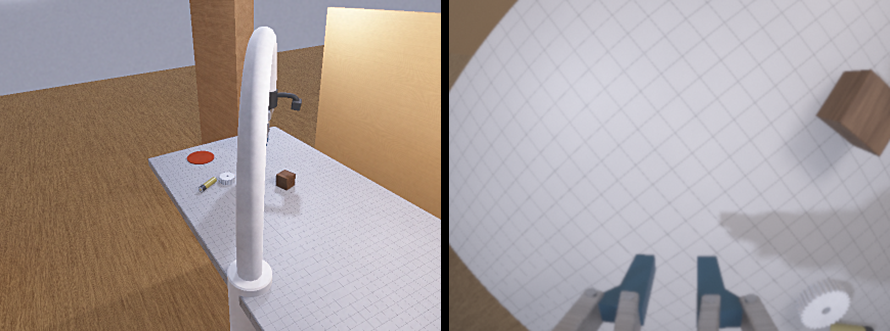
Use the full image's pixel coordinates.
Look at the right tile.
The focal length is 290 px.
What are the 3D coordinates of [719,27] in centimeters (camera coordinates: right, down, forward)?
(3.2, -9.1, 17.5)

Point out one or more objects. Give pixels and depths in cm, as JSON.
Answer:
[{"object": "gear", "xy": [819, 300], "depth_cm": 20.4}, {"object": "cube", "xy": [863, 110], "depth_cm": 14.2}]

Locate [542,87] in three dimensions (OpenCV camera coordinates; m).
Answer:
(-0.096, -0.056, 0.199)

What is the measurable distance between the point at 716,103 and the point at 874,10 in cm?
14.4

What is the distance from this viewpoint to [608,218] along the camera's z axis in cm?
22.0

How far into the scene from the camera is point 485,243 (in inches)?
9.73

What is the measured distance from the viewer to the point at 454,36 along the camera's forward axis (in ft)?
1.34

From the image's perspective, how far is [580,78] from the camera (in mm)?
194

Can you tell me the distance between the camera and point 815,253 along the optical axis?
0.695 ft

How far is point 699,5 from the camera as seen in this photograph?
6.78 inches

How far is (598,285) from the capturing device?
0.24 metres

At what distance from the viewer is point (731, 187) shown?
203 millimetres
